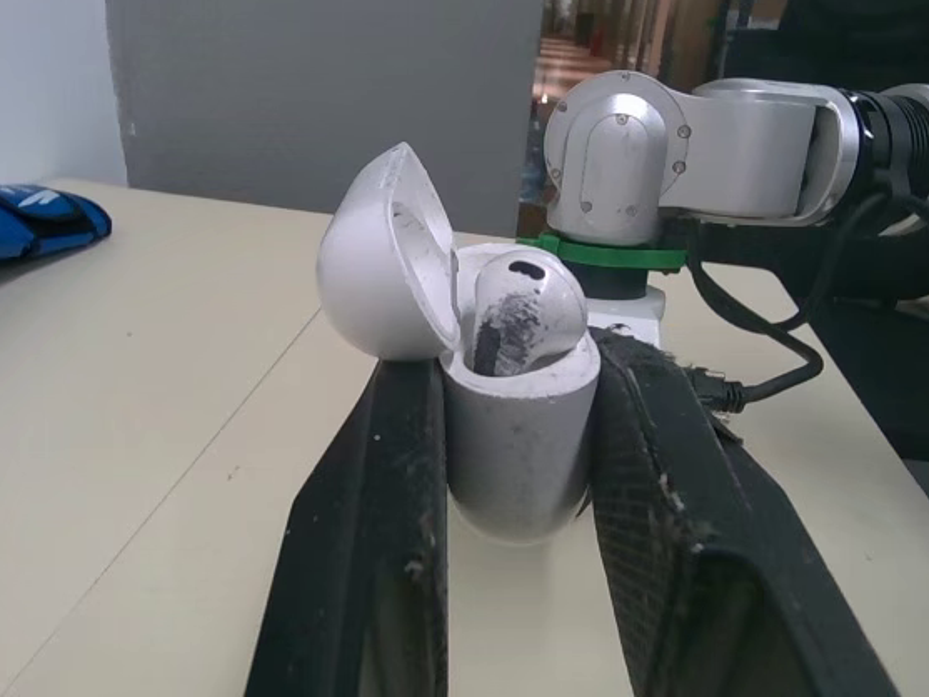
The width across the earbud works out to 0.5 in.
